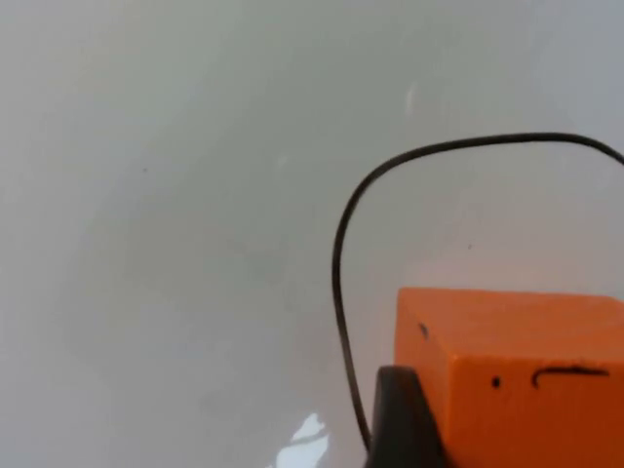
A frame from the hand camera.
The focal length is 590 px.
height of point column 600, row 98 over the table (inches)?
0.0 inches.
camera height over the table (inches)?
5.4 inches.
